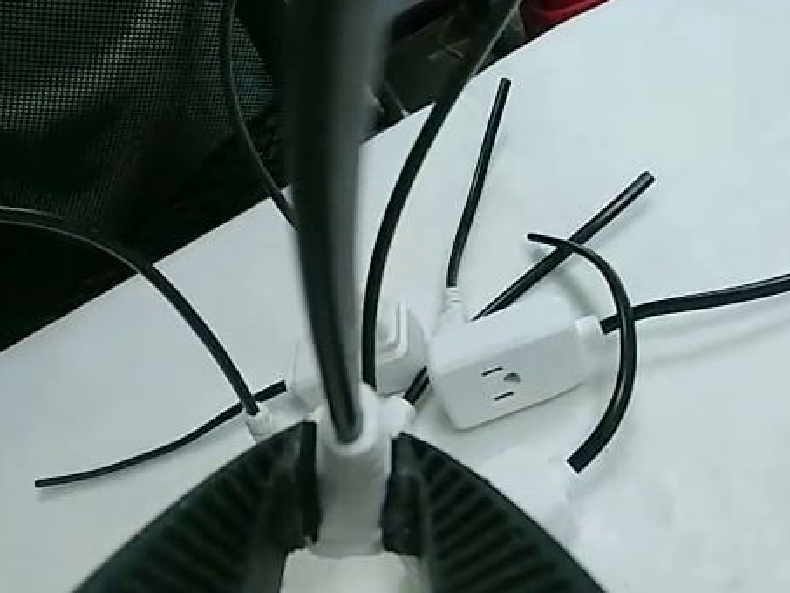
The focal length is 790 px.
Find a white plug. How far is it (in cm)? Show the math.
Location: (496, 365)
Endpoints: (431, 382), (601, 337)
Apparent span = √((601 − 431)² + (382 − 337)²) = 176 px
Physical span ≈ 5.8 cm
Depth = focal length × physical span / apparent span = 790 × 5.8 / 176 = 26.0 cm
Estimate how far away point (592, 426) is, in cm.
25.0
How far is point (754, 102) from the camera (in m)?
0.308
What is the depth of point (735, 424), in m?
0.229
